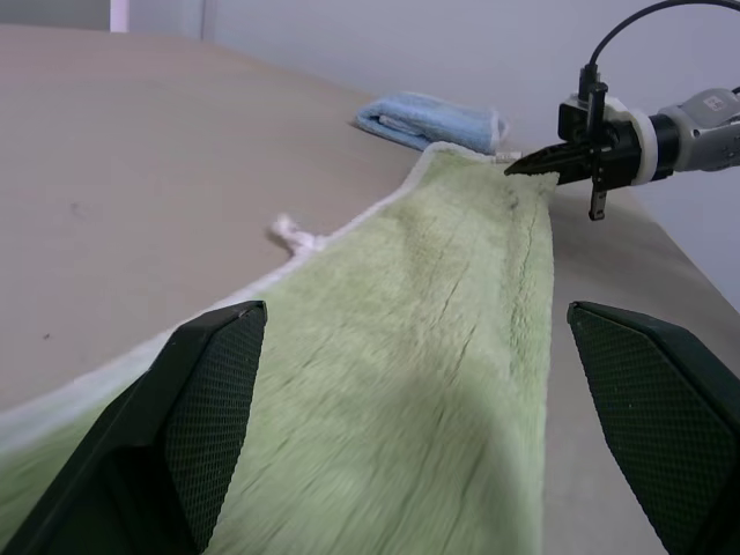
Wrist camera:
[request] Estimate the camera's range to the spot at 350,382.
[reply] about 14.3 cm
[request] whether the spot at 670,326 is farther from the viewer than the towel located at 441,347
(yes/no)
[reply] no
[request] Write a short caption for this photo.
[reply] Robot grippers at work around a green cloth on a table.
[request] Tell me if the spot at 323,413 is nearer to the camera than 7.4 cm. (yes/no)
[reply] no
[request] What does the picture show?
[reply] A light green cloth with a white edge is stretched across a beige surface, with another robot arm's gripper at its far end, a folded blue cloth behind it, and two dark gripper fingers in the foreground.
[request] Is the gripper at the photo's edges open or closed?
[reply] Wide open
